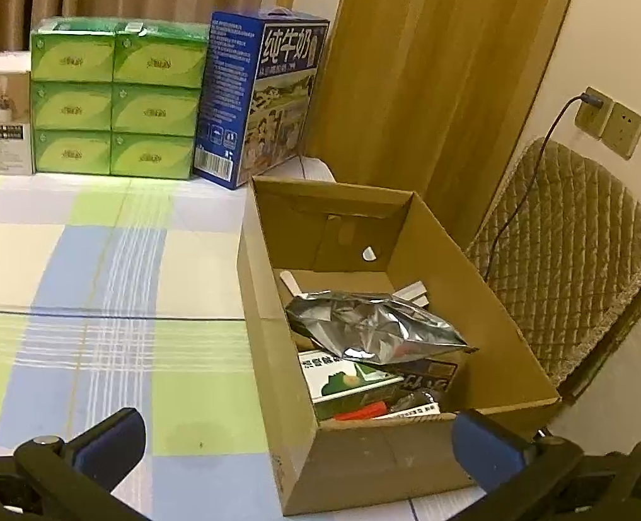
Measure the blue milk carton at (261, 93) to the silver foil bag at (372, 330), straight line.
Answer:
434 mm
Depth comparison between the cardboard box at (372, 465) and the blue milk carton at (261, 93): which is farther?
Answer:
The blue milk carton
Estimate depth: the silver foil bag at (372, 330).
Answer:
412 mm
Next, the distance between the cardboard box at (372, 465) and pixel (145, 396).
Answer:
220 mm
So how far away from us is pixel (145, 396) in this picture?
Answer:
401 mm
Okay, how far behind pixel (378, 73) does pixel (520, 127) sit?
Answer:
159 mm
Which is closer: pixel (251, 491), pixel (620, 372)?
Answer:
Pixel (251, 491)
